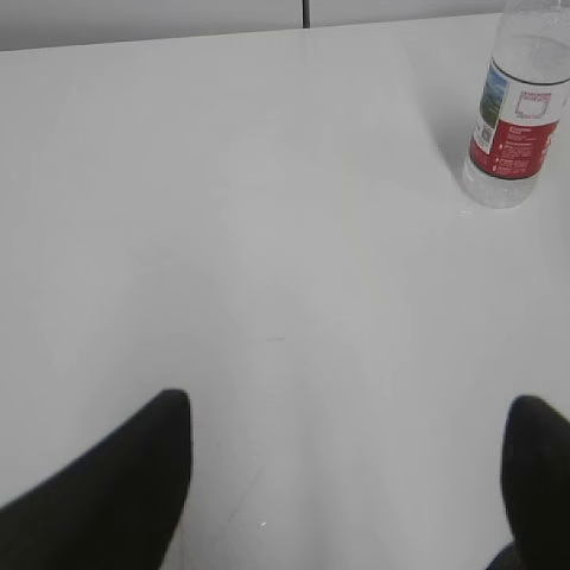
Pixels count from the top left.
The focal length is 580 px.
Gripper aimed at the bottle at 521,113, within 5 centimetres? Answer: No.
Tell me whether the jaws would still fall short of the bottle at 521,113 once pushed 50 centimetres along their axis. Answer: No.
